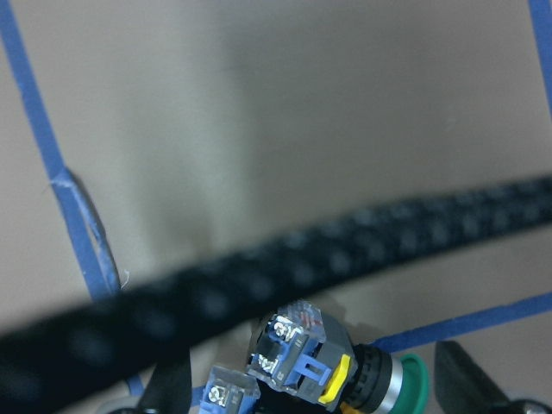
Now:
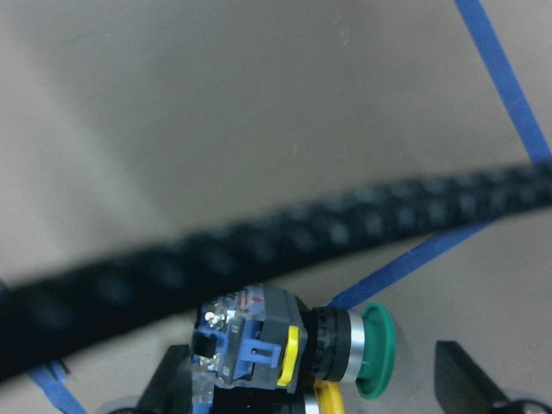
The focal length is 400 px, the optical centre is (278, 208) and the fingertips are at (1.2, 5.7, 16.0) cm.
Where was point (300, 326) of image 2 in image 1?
[352, 357]
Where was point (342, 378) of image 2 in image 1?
[373, 412]
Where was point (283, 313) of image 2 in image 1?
[339, 341]
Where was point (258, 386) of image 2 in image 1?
[301, 397]
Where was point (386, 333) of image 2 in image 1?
[422, 385]
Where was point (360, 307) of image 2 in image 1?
[398, 354]
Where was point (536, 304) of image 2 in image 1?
out of view
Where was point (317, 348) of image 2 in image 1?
[359, 380]
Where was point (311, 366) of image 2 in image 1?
[350, 394]
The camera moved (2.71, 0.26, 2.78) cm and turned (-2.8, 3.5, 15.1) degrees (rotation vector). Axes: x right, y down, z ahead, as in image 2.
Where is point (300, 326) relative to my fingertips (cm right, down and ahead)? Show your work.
Match in image 1: (352, 357)
Lens distortion: small
With the camera's turn undone = (352, 357) rotated by (2.8, -3.5, -15.1) degrees = (359, 313)
Shift in x = 359 - 300 = 59 px
Pixels from centre = 359 - 278 = 81 px
Depth = (focal length * move right - pixels from centre * move ahead) / shift = (400 * 2.71 - 81 * 2.78) / 59 = (1084 - 225.18) / 59 = 858.82 / 59 = 14.6 cm
Right of the camera = (x - centre x) * depth / focal length = (300 - 278) * 14.6 / 400 = 0.8 cm
Down from the camera = (y - centre y) * depth / focal length = (326 - 208) * 14.6 / 400 = 4.3 cm
From the fingertips = (right, down, depth) - fingertips = (0.8, 4.3, 14.6) - (1.2, 5.7, 16.0) = (-0.4, -1.4, -1.4) cm
Between the fingers? maybe
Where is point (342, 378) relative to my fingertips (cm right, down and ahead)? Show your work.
Match in image 1: (373, 412)
Lens distortion: small
With the camera's turn undone = (373, 412) rotated by (2.8, -3.5, -15.1) degrees = (391, 358)
Shift in x = 391 - 342 = 49 px
Pixels from centre = 391 - 278 = 113 px
Depth = (focal length * move right - pixels from centre * move ahead) / shift = (400 * 2.71 - 113 * 2.78) / 49 = (1084 - 314.14) / 49 = 769.86 / 49 = 15.7 cm
Right of the camera = (x - centre x) * depth / focal length = (342 - 278) * 15.7 / 400 = 2.5 cm
Down from the camera = (y - centre y) * depth / focal length = (378 - 208) * 15.7 / 400 = 6.7 cm
From the fingertips = (right, down, depth) - fingertips = (2.5, 6.7, 15.7) - (1.2, 5.7, 16.0) = (1.3, 1.0, -0.3) cm
Between the fingers? yes
